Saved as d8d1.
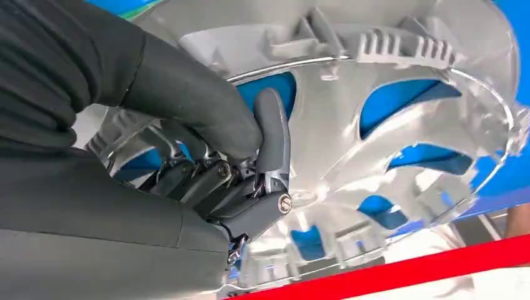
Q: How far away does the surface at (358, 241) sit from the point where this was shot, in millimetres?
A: About 350 mm.
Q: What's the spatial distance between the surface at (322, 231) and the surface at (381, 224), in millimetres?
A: About 74 mm.
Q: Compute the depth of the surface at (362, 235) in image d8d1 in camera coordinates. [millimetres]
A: About 350 mm.
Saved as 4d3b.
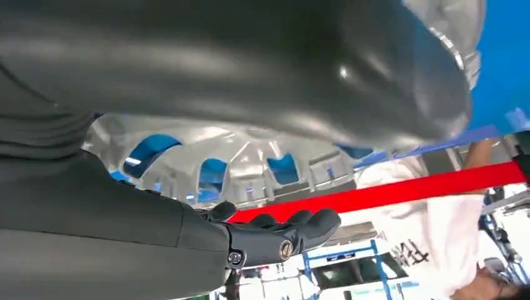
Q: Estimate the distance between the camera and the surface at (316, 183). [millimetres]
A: About 395 mm.
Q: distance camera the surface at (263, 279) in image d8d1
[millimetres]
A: About 355 mm.
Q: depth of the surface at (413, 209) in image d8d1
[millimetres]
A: About 306 mm.
